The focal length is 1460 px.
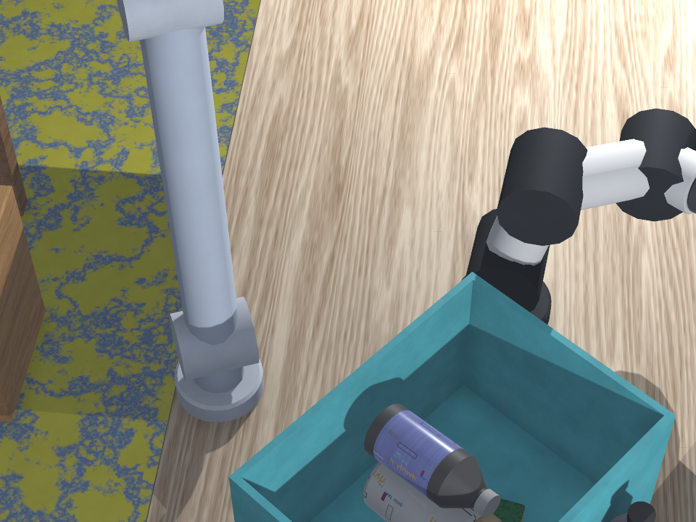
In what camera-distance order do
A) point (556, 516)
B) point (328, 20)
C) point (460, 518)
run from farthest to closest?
1. point (328, 20)
2. point (556, 516)
3. point (460, 518)

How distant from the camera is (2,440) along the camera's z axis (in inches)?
114.85

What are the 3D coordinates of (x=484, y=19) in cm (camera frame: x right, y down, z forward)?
(22.4, -39.5, 239.5)

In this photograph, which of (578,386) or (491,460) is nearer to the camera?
(578,386)

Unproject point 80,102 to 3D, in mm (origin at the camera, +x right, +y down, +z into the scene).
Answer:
(-647, -384, 3543)

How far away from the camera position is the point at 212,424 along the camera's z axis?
1888mm

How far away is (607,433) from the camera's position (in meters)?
1.735

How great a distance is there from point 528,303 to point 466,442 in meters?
0.196

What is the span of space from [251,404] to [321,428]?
242mm

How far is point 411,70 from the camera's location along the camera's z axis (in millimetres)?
2318

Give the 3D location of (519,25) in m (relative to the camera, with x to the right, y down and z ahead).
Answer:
(0.280, -0.384, 2.385)

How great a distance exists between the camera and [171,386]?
118.09 inches

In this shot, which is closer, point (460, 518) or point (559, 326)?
point (460, 518)

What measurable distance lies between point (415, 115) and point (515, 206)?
53.0cm

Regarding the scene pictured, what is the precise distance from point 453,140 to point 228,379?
1.902ft

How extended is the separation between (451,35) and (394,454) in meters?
0.943

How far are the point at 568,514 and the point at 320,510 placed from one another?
0.368m

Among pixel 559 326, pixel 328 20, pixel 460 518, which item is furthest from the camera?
pixel 328 20

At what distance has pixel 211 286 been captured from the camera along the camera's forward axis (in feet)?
5.645

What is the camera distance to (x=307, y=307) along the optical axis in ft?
6.596

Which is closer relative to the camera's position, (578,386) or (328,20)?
(578,386)

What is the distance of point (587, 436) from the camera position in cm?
177.1

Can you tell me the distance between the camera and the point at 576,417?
1766 millimetres
